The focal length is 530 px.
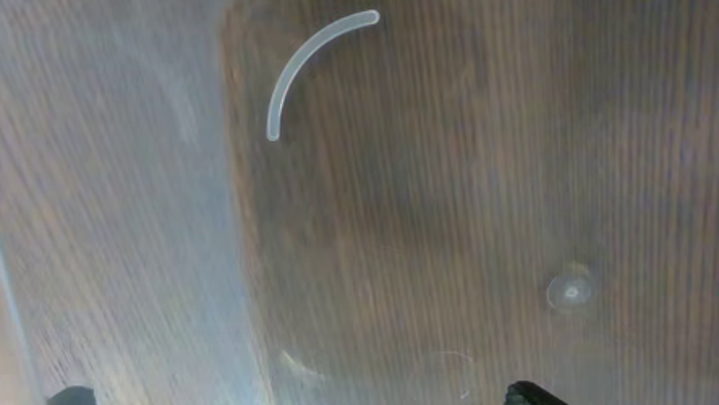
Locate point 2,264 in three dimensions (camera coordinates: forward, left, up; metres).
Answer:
(0.144, 0.106, -0.018)

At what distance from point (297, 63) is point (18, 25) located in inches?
2.78

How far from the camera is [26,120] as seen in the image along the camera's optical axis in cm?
13.2

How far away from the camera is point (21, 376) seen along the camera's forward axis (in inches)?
6.17

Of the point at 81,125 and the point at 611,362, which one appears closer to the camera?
the point at 81,125

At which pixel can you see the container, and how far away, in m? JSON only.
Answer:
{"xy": [107, 177], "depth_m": 0.137}

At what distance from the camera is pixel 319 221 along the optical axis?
14.2 cm

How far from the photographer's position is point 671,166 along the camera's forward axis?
139 mm

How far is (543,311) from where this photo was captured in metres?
0.151

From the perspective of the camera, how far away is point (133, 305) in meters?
0.149

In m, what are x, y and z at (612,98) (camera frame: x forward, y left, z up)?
(0.133, -0.060, 0.025)

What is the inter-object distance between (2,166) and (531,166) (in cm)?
14.1

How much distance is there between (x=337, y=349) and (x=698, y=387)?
0.344 feet

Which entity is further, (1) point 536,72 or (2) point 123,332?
(2) point 123,332

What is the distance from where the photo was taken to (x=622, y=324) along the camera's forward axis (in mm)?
153

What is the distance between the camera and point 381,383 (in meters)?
0.158
